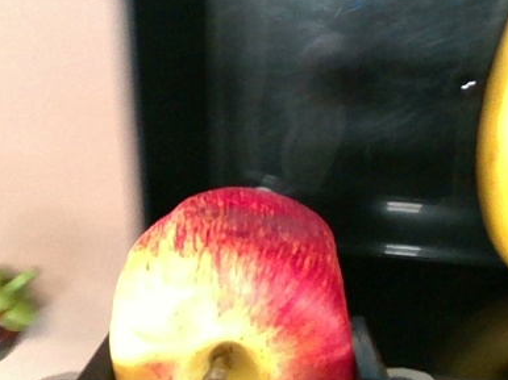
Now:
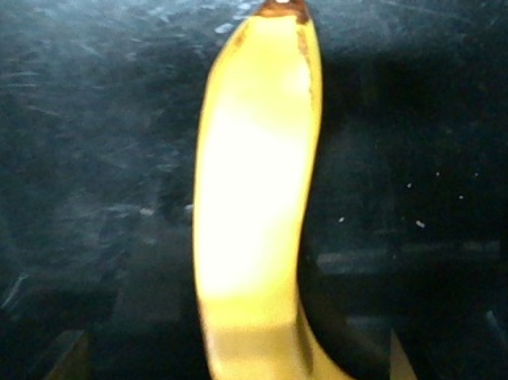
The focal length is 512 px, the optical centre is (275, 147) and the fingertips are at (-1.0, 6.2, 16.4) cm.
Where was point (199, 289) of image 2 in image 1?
[498, 134]
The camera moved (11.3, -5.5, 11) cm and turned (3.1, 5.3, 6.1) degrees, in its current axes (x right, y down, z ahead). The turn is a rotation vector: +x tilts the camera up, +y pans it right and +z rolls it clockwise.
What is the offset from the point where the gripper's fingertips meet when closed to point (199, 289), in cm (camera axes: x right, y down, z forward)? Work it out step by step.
Same point in image 1: (498, 134)
Lens distortion: small
Corrected for the turn = (498, 134) rotated by (-3.1, -5.3, -6.1) degrees = (442, 141)
Disparity in x = 442 - 199 = 243 px
Pixels from centre = 442 - 275 = 167 px
Depth = (focal length * move right - pixels from centre * move ahead) / disparity = (512 * 11.3 - 167 * 11) / 243 = (5785.6 - 1837) / 243 = 3948.6 / 243 = 16.2 cm
Right of the camera = (x - centre x) * depth / focal length = (199 - 275) * 16.2 / 512 = -2.4 cm
Down from the camera = (y - centre y) * depth / focal length = (289 - 147) * 16.2 / 512 = 4.5 cm
Offset = (right, down, depth) - fingertips = (-2.4, 4.5, 16.2) - (-1.0, 6.2, 16.4) = (-1.4, -1.7, -0.2) cm
Is that point where the fingertips would close? maybe
